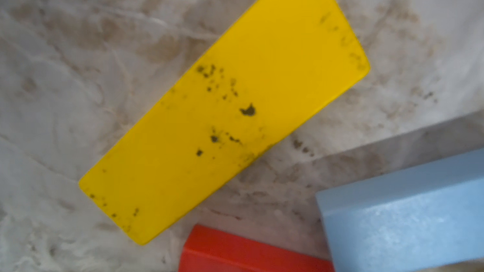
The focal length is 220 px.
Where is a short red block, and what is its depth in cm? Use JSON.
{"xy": [262, 259], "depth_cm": 8.1}
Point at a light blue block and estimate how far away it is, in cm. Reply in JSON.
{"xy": [430, 215], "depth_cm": 6.7}
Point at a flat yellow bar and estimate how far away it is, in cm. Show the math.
Pixel: (228, 101)
Edges: (190, 67), (270, 148)
Size in the image = √((270 - 190)² + (148 - 67)²) = 114 px
True size ≈ 3.0 cm
Distance from the camera = focal length × true size / size in the image = 220 × 3.0 / 114 = 5.8 cm
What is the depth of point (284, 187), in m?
0.08
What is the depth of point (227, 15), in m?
0.07
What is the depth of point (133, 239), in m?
0.08
